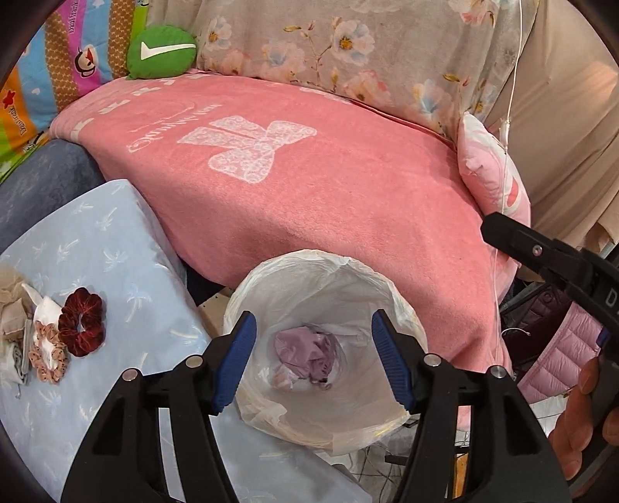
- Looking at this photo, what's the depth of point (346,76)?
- Approximately 674 millimetres.
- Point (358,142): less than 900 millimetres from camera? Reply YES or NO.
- YES
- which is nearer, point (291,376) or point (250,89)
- That's point (291,376).
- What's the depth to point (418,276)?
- The depth is 318 millimetres.
